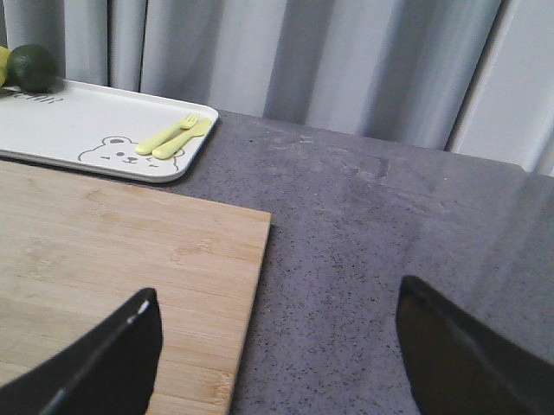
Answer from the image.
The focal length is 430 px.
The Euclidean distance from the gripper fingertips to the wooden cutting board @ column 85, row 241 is twenty-nine centimetres.
